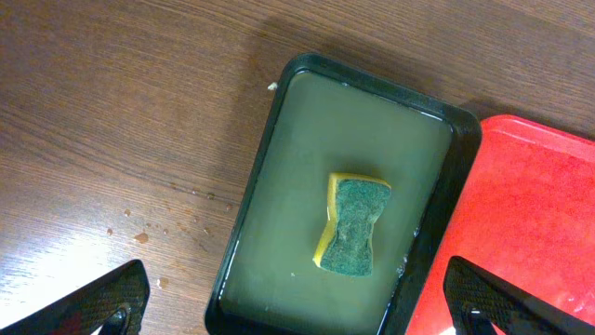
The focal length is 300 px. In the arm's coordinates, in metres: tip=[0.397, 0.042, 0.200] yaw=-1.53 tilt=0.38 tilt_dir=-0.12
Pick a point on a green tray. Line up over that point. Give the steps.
Green tray: at (270, 177)
Going straight down, the gripper lands at: (285, 185)
Gap right in the image ≈ -0.015 m
Gap up in the image ≈ 0.008 m
Image right, in the arm's axes = (cos(yaw), sin(yaw)) = (cos(-1.53), sin(-1.53)) = (0.041, -0.999)
Image up, in the arm's axes = (-sin(yaw), cos(yaw)) = (0.999, 0.041)
Move = gap right · image right + gap up · image up = -0.015 · (0.041, -0.999) + 0.008 · (0.999, 0.041) = (0.007, 0.015) m
Goal = tip + move = (0.397, 0.042) + (0.007, 0.015) = (0.404, 0.057) m
Distance to move = √(0.007² + 0.015²) = 0.017 m
Lined up to begin with (within 0.02 m)? 0.017 < 0.02, so yes
